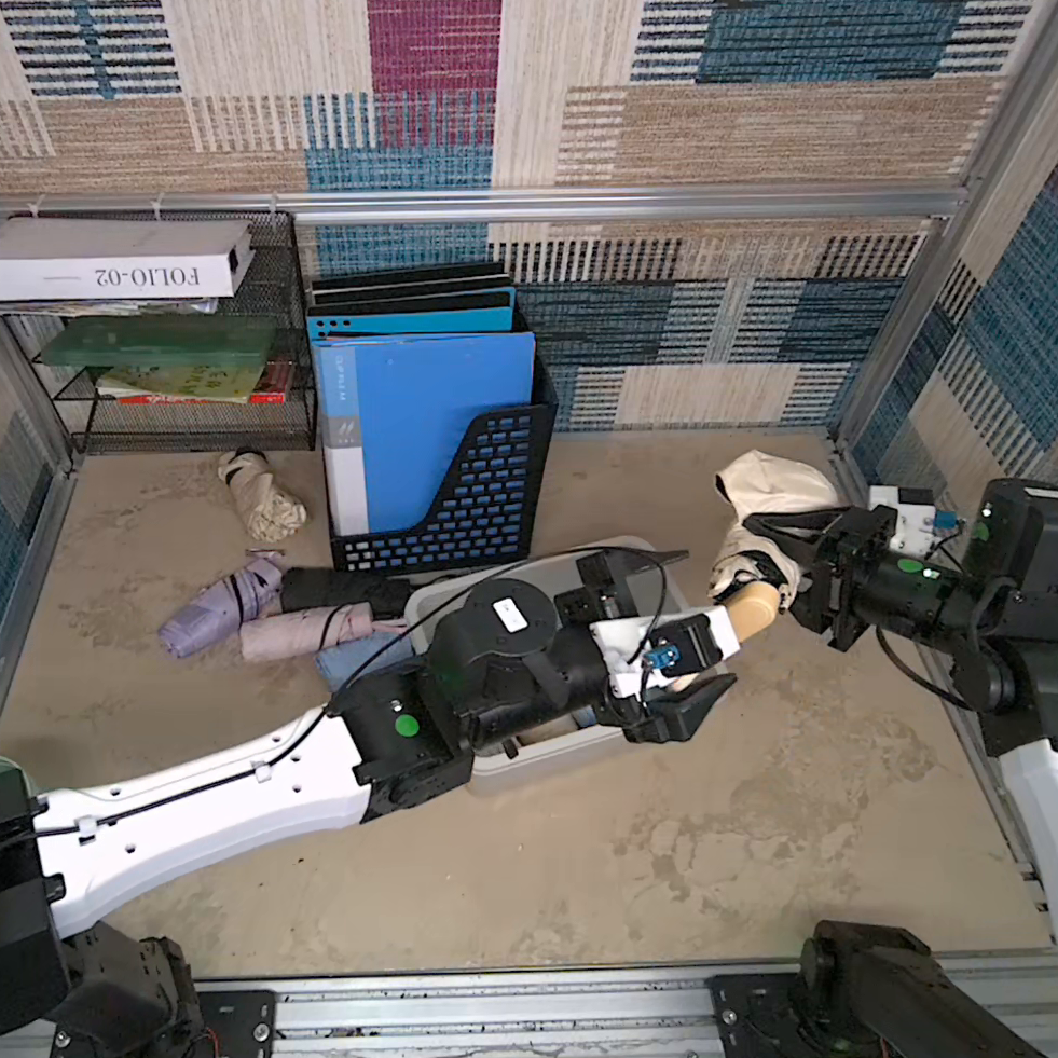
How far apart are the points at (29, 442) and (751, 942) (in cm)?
110.5
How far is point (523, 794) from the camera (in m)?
0.89
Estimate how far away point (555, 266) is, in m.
1.06
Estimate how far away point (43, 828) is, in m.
0.43
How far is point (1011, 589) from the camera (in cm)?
50.3
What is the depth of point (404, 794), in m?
0.50
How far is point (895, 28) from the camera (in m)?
0.83
